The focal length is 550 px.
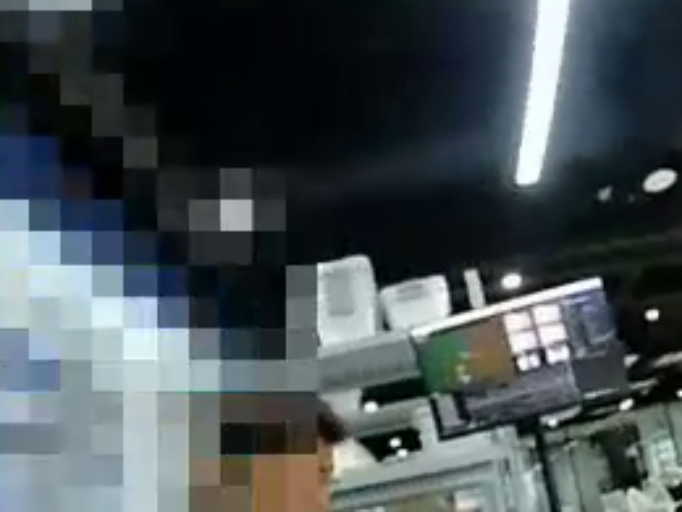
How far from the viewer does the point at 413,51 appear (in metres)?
2.35

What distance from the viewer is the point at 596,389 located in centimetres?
150.6

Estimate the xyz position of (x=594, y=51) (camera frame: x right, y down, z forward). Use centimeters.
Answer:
(115.8, -105.8, 235.0)

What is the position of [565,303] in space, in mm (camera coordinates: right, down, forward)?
(680, 118, 1596)

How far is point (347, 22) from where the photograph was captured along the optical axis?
86.70 inches

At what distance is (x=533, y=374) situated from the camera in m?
1.58

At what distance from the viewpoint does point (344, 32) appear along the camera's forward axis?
2.25 metres

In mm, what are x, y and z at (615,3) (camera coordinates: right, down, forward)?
(1172, -1230, 2117)

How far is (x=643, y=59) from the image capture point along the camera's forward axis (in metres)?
2.37

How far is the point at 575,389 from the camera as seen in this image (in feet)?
5.01

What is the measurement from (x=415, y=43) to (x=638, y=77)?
1165 millimetres

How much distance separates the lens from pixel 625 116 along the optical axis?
8.828 feet

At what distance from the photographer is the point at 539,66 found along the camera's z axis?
81.66 inches
